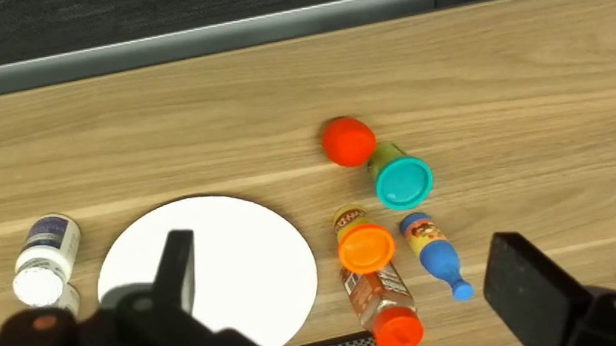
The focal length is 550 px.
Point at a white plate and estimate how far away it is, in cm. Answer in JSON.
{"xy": [254, 263], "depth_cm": 56.4}
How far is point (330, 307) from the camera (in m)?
0.60
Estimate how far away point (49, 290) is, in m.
0.45
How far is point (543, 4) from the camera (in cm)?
47.4
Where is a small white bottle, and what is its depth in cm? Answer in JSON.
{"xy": [48, 255], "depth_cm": 45.6}
